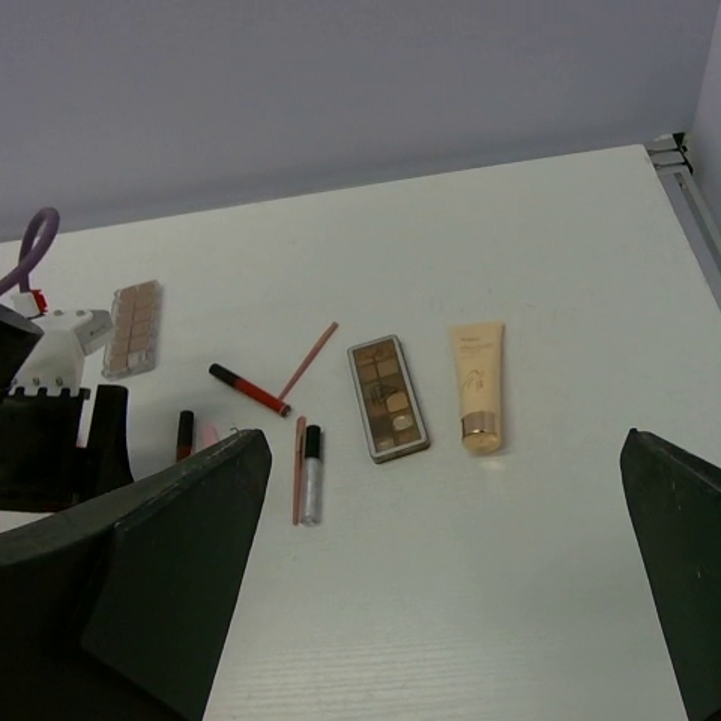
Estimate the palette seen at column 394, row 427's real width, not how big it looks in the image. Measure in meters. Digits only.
0.052

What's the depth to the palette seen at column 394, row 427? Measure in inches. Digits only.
20.6

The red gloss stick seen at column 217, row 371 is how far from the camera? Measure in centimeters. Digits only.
58.7

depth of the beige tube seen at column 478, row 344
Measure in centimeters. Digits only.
55.5

